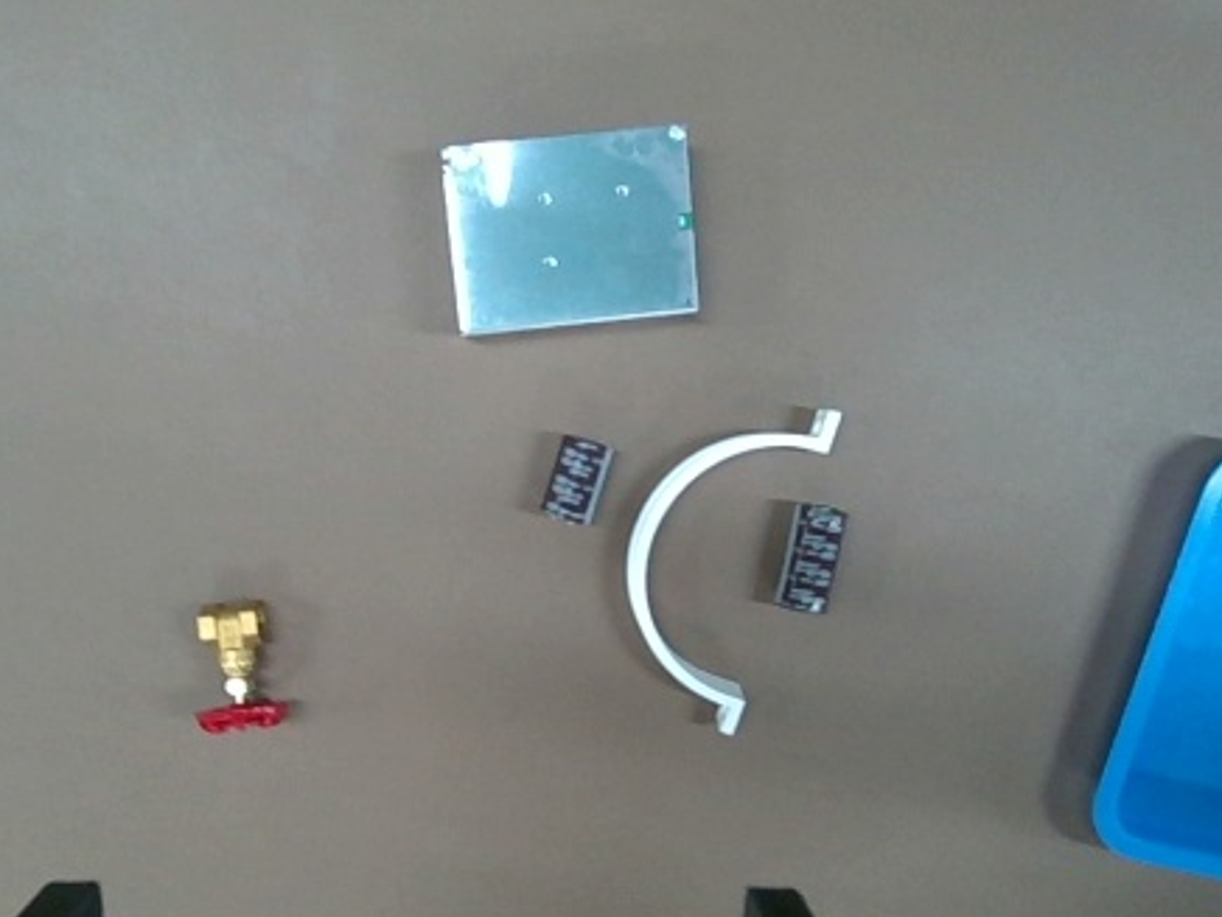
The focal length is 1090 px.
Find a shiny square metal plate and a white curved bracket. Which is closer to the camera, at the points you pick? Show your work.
Shiny square metal plate: at (573, 228), depth ≈ 58.2 cm
White curved bracket: at (710, 685), depth ≈ 64.6 cm
Comparison: 58.2 < 64.6
Closer to the camera: shiny square metal plate
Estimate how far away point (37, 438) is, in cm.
63.3
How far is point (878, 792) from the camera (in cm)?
68.4
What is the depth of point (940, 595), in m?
0.663
